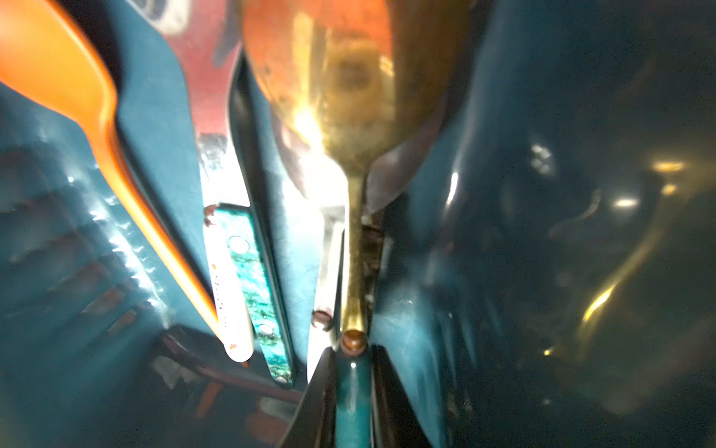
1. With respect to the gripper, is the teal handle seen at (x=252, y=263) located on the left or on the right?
left
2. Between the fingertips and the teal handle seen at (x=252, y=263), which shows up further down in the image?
the fingertips
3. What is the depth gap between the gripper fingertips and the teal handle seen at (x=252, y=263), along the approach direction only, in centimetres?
0.9 cm
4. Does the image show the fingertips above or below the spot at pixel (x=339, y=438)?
above
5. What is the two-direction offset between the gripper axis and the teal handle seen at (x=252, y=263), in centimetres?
left: 3.6 cm and up: 3.6 cm
